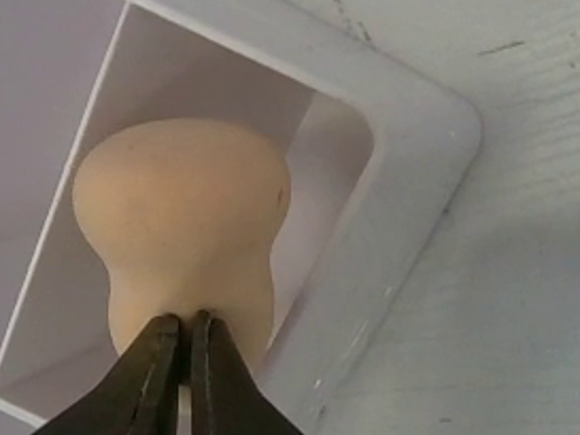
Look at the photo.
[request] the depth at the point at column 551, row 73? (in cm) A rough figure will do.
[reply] Approx. 20 cm.
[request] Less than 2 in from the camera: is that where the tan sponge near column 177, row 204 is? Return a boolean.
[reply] False
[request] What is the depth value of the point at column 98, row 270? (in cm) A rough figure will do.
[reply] Approx. 18 cm.
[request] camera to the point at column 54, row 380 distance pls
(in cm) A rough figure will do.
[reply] Approx. 19 cm.
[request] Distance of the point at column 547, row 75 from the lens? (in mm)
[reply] Approx. 202 mm.
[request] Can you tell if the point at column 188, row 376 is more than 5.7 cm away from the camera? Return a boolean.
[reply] True
